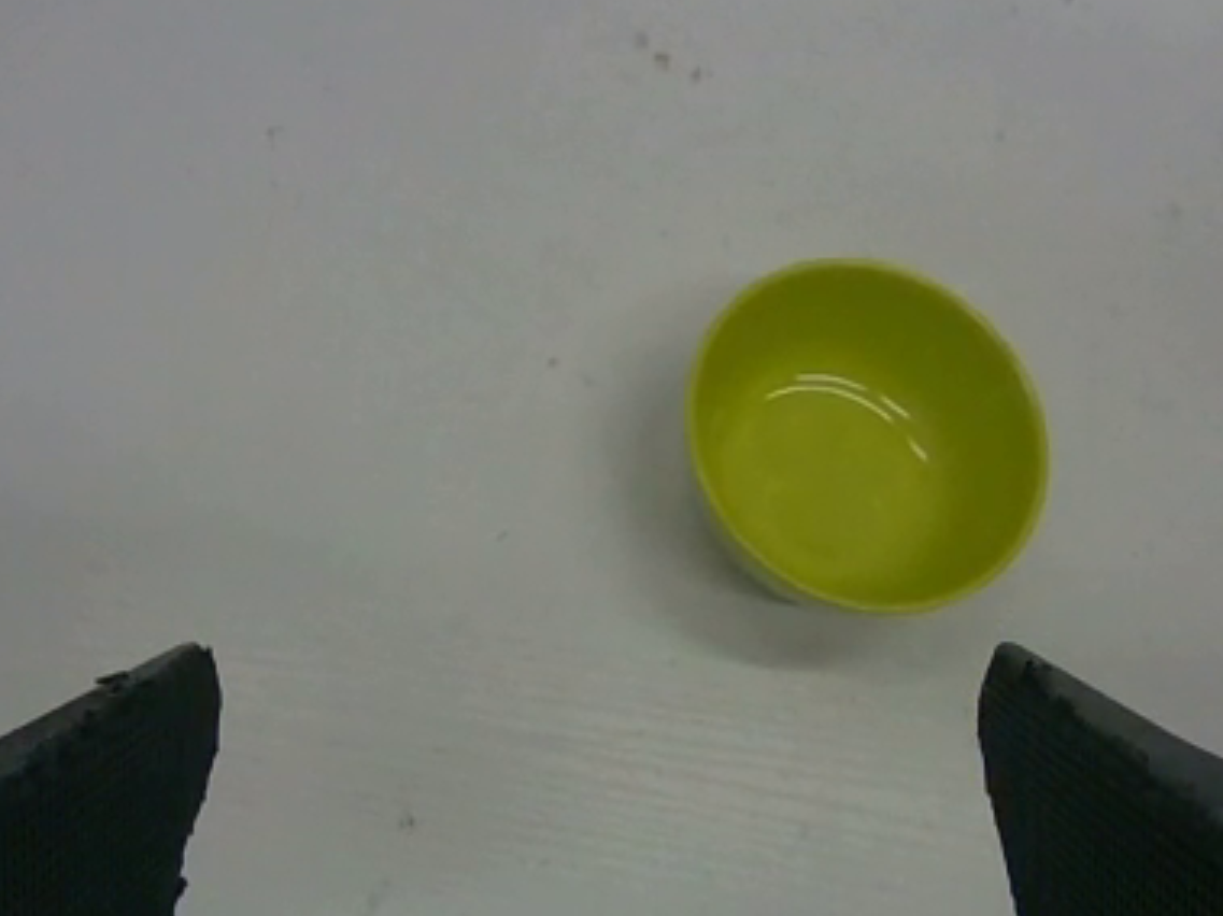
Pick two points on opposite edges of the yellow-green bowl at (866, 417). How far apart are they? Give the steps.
Actual size ≈ 10.8 cm
Edge pixels: (868, 262), (868, 611)
Size in the image = 611 − 262 = 349 px
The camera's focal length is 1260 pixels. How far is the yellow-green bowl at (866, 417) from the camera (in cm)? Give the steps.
Depth = focal length × actual size / size in the image = 1260 × 10.8 / 349 = 39.0 cm
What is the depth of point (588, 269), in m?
0.428
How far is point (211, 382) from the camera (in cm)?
39.0
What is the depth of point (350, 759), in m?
0.362
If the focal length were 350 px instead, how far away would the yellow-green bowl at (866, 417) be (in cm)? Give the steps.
Depth = focal length × actual size / size in the image = 350 × 10.8 / 349 = 10.8 cm
